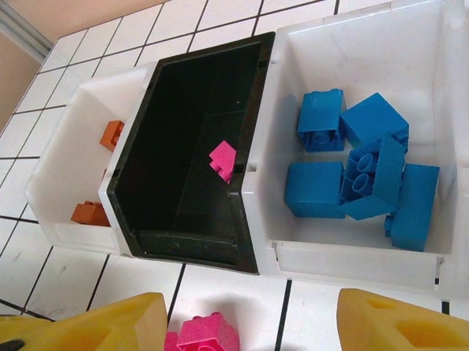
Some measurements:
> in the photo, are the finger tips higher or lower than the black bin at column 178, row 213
lower
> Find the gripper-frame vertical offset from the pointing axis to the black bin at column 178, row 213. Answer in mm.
down by 82 millimeters
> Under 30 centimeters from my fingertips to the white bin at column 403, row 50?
yep
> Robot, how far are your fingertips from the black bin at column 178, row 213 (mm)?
221 millimeters
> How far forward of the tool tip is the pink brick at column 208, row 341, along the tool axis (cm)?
7.2 centimeters
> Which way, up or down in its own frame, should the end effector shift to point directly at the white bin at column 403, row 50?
up
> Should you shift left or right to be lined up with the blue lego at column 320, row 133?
right
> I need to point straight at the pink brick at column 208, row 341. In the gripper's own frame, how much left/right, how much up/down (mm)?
left by 25 millimeters, down by 108 millimeters
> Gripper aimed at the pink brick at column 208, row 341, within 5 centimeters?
nope
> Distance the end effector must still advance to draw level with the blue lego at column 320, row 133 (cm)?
17.2 centimeters
